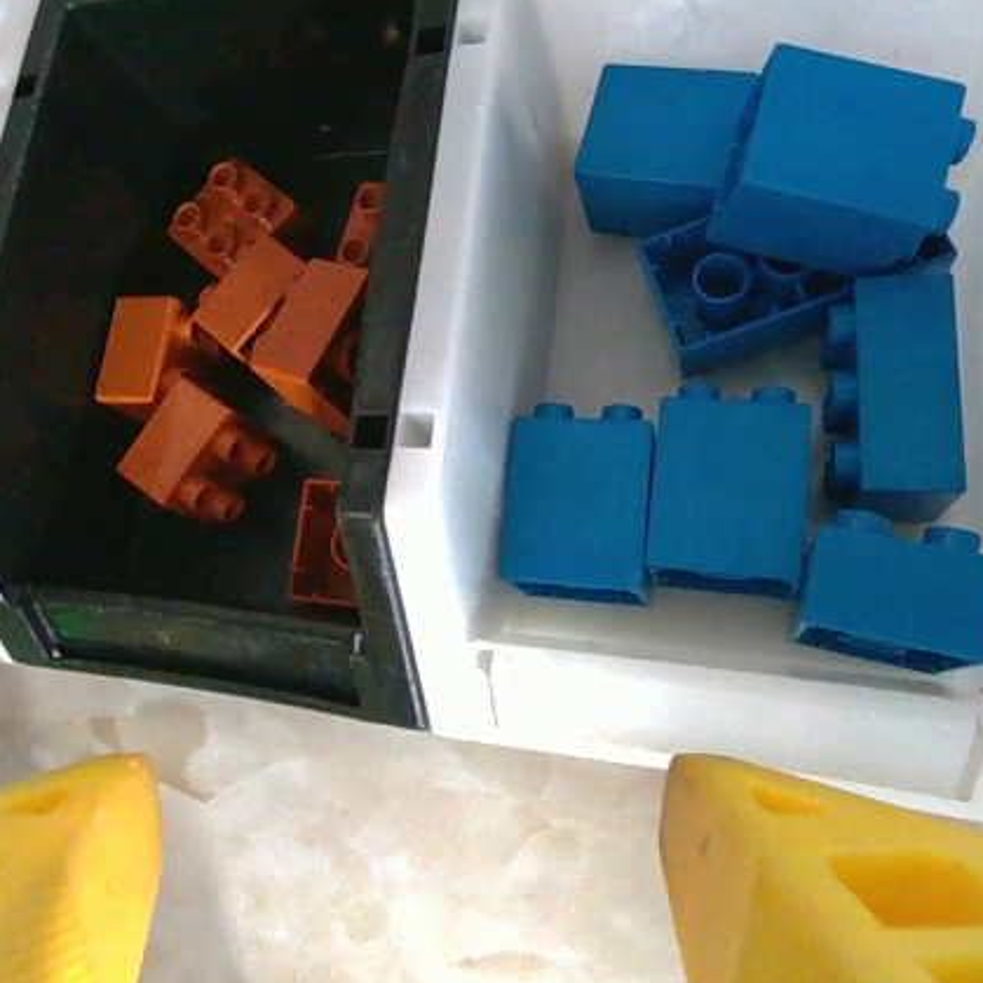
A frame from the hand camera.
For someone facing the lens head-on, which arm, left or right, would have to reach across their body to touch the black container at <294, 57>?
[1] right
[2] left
2
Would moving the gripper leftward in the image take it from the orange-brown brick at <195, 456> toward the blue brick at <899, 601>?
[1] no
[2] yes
1
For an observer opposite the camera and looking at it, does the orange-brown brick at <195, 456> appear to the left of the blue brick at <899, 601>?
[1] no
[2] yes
1
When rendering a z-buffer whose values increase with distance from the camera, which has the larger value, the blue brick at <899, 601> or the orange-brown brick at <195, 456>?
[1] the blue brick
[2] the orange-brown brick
2
